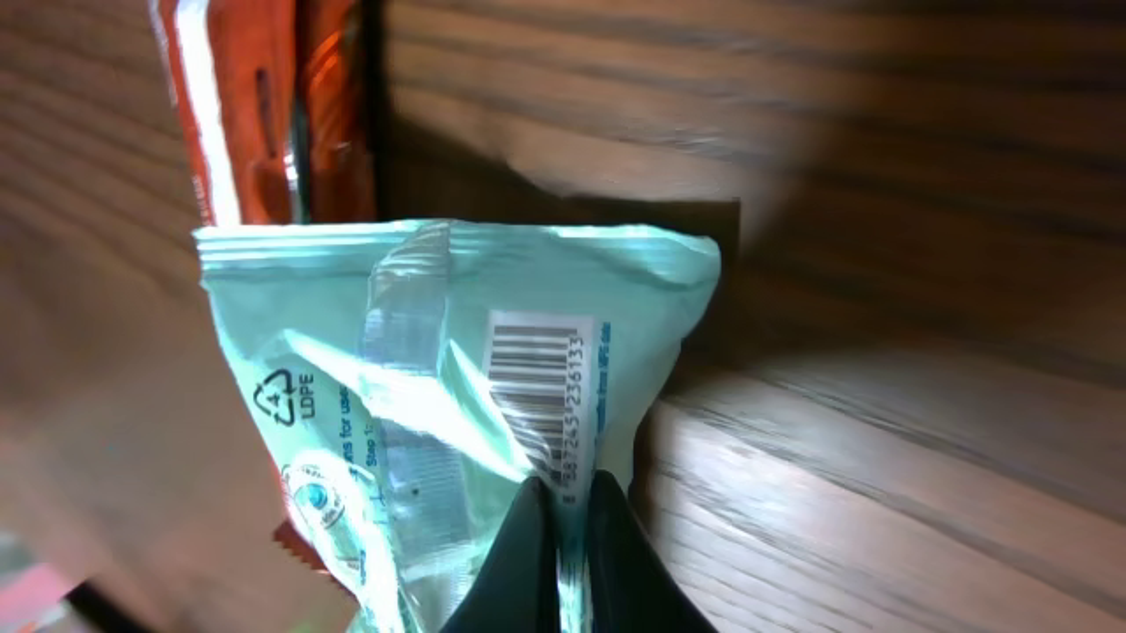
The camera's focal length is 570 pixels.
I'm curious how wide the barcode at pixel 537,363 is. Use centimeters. Around 1.3 cm
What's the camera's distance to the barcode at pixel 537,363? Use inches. Around 3.2 in
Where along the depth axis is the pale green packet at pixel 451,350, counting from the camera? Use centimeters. Around 8.5 cm
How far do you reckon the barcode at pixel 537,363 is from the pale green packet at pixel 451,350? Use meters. Around 0.014 m
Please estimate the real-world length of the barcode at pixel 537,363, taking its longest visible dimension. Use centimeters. Around 2.2 cm
